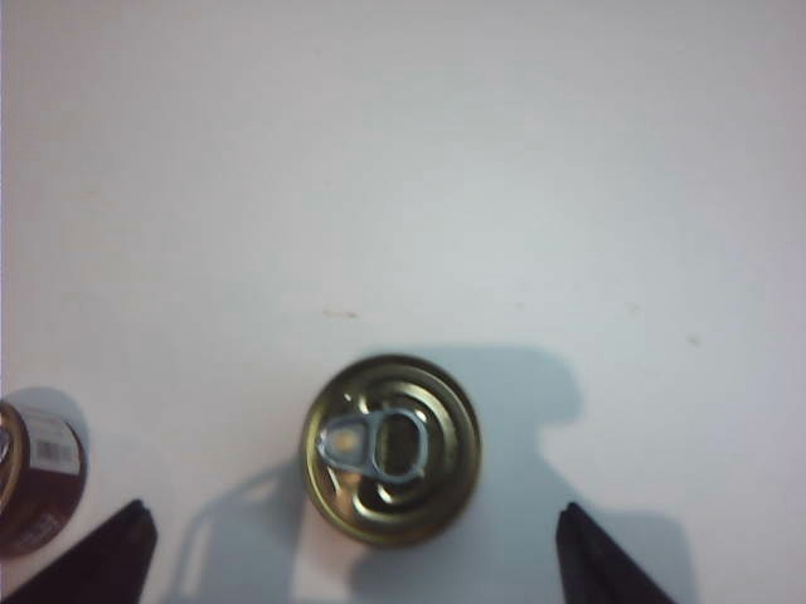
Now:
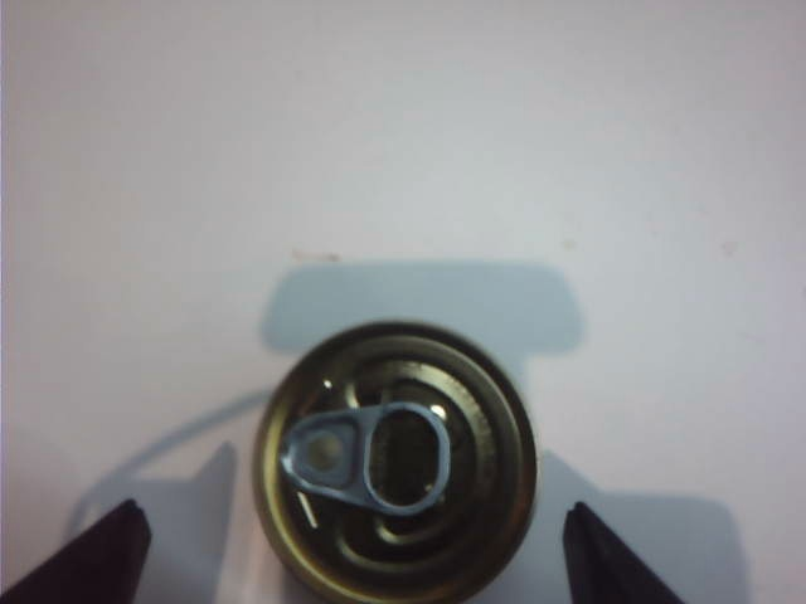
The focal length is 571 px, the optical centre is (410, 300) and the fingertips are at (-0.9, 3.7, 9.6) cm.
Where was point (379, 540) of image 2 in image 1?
[381, 500]
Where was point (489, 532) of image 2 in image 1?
[451, 494]
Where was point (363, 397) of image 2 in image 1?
[371, 405]
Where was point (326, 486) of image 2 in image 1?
[347, 464]
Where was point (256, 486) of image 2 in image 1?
[301, 463]
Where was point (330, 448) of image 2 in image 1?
[349, 439]
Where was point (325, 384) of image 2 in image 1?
[345, 397]
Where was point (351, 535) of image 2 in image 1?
[363, 497]
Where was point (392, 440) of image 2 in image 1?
[390, 435]
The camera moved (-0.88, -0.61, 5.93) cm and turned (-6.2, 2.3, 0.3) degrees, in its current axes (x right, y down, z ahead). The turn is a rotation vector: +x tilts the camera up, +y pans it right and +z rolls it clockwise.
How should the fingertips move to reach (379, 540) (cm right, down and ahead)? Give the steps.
In image 1: (381, 500)
Lens distortion: small
Without the rotation = (381, 500) rotated by (6.2, -2.3, -0.3) degrees = (360, 434)
Parallax in y = 434 − 540 = -106 px
Pixels from centre = 434 − 300 = 134 px
Depth = (focal length × move down − pixels from centre × move ahead) / parallax = (571 × (-0.61) − 134 × 5.93) / (-106) = (-348.31 − 794.62) / (-106) = -1142.93 / (-106) = 10.8 cm
Right of the camera = (x − centre x) × depth / focal length = (379 − 410) × 10.8 / 571 = -0.6 cm
Down from the camera = (y − centre y) × depth / focal length = (540 − 300) × 10.8 / 571 = 4.5 cm
Offset = (right, down, depth) − fingertips = (-0.6, 4.5, 10.8) − (-0.9, 3.7, 9.6) = (0.3, 0.8, 1.2) cm
Is that point where the fingertips would close? maybe
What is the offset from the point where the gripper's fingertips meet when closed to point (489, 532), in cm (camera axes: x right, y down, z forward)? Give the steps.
In image 1: (451, 494)
Lens distortion: small
Without the rotation = (451, 494) rotated by (6.2, -2.3, -0.3) degrees = (428, 427)
Parallax in y = 427 − 532 = -105 px
Pixels from centre = 427 − 300 = 127 px
Depth = (focal length × move down − pixels from centre × move ahead) / parallax = (571 × (-0.61) − 127 × 5.93) / (-105) = (-348.31 − 753.11) / (-105) = -1101.42 / (-105) = 10.5 cm
Right of the camera = (x − centre x) × depth / focal length = (489 − 410) × 10.5 / 571 = 1.5 cm
Down from the camera = (y − centre y) × depth / focal length = (532 − 300) × 10.5 / 571 = 4.3 cm
Offset = (right, down, depth) − fingertips = (1.5, 4.3, 10.5) − (-0.9, 3.7, 9.6) = (2.4, 0.6, 0.9) cm
Is that point where the fingertips would close? maybe
